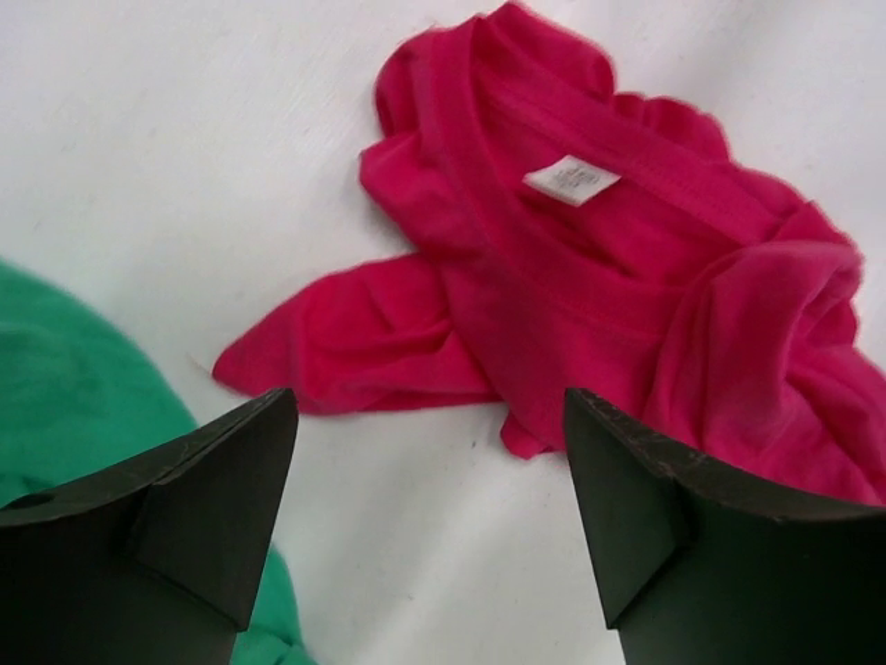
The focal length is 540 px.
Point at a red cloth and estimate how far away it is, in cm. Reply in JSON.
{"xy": [687, 294], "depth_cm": 20.6}
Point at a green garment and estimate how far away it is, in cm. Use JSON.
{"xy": [87, 405], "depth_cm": 28.0}
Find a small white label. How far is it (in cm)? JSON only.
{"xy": [571, 180], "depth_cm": 20.9}
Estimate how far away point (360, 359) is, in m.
0.264
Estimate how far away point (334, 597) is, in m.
0.279
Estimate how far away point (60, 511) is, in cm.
6.8
